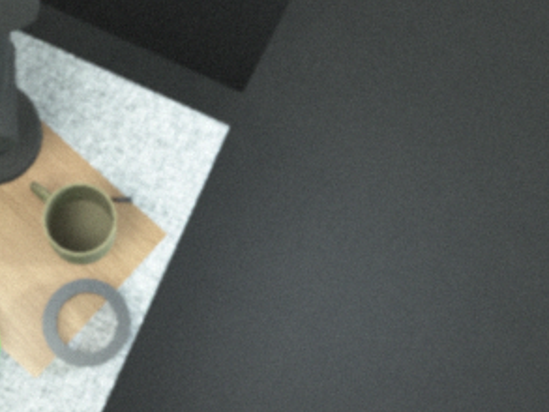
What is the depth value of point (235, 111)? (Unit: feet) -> Approximately 6.1 feet.
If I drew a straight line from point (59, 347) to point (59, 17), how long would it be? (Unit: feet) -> Approximately 3.1 feet.
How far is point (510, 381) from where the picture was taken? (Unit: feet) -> Approximately 6.1 feet.
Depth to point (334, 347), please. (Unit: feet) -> Approximately 5.9 feet.
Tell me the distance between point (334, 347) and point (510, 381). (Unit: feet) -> Approximately 1.2 feet.
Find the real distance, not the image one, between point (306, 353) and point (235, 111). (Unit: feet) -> Approximately 1.7 feet.
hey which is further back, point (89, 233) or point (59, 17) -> Point (59, 17).
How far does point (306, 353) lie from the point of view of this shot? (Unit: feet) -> Approximately 5.9 feet.
